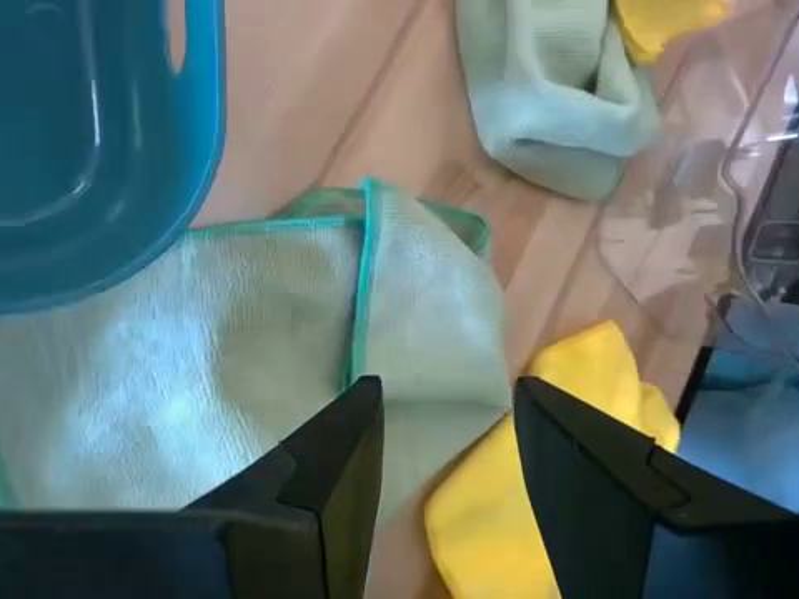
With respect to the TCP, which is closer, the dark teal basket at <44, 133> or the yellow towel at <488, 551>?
dark teal basket
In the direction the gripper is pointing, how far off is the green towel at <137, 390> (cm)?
10.0
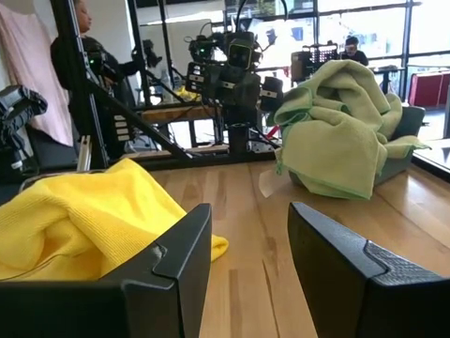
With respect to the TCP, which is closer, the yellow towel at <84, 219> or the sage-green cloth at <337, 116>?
yellow towel
